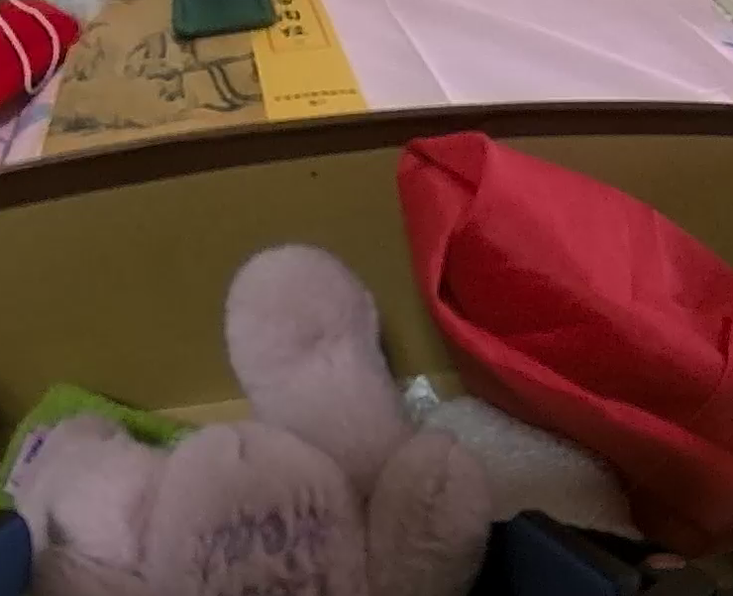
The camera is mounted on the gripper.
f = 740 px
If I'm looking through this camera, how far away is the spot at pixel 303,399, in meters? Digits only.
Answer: 0.166
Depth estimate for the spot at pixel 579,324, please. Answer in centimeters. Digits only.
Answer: 15.8
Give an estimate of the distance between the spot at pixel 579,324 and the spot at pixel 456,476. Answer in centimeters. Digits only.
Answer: 4.5
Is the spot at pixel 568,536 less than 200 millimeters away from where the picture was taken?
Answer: Yes.
